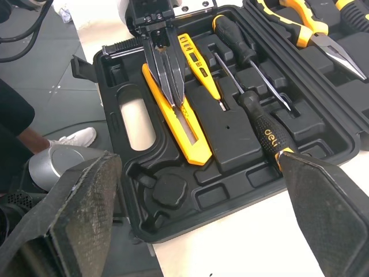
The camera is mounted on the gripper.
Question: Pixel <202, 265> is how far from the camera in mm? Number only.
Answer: 179

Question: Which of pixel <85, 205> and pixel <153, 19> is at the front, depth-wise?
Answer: pixel <85, 205>

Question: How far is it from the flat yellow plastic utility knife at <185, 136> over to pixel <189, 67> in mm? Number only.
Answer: 89

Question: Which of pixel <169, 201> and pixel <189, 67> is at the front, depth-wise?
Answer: pixel <169, 201>

